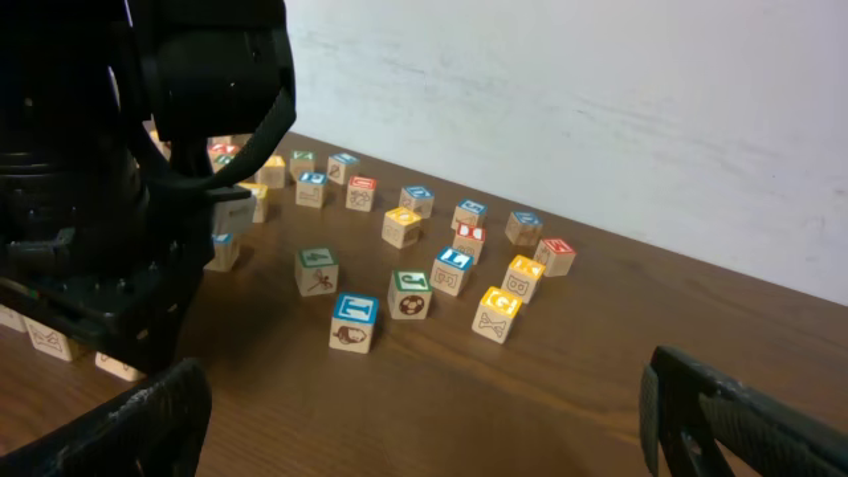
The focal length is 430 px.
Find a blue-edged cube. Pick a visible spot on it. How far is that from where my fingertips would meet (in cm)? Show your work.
Where the fingertips would meet: at (418, 394), depth ≈ 9.5 cm
Blue-edged cube: at (354, 313), depth ≈ 31.5 cm
Forward = object depth − fingertip depth = 31.5 − 9.5 = 22.0 cm
Right of the fingertips ≈ -4.8 cm
Down from the fingertips ≈ 2.1 cm
Straight-line distance = √(forward² + right² + down²) = √(22.0² + (-4.8)² + 2.1²) = 22.6 cm
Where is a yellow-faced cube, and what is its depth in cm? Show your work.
Location: (498, 306)
Opposite edges: (486, 337), (505, 292)
Apparent span = √((505 − 486)² + (337 − 292)²) = 49 px
True span ≈ 4.2 cm
Distance = focal length × true span / apparent span = 430 × 4.2 / 49 = 36.9 cm
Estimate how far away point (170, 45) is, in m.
0.160
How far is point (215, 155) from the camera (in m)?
0.493
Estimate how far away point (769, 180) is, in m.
0.516
